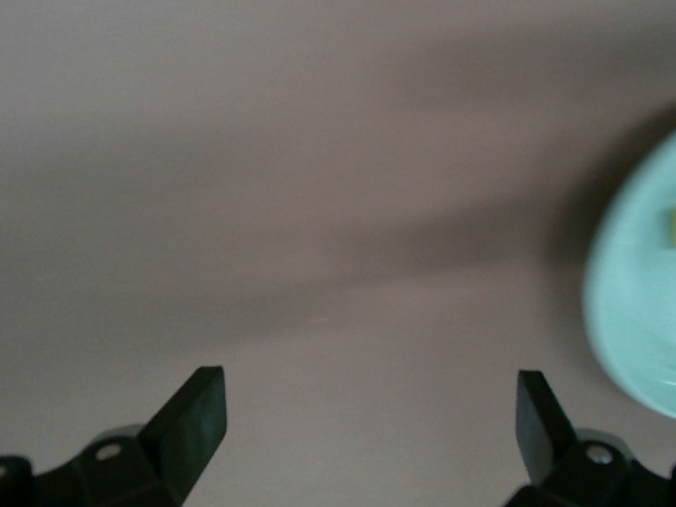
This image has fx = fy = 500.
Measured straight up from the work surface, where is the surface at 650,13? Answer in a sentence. It's 0.0 in up.
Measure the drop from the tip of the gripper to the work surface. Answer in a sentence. The tips are 4.0 in up.
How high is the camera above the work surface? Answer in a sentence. It's 9.2 in up.
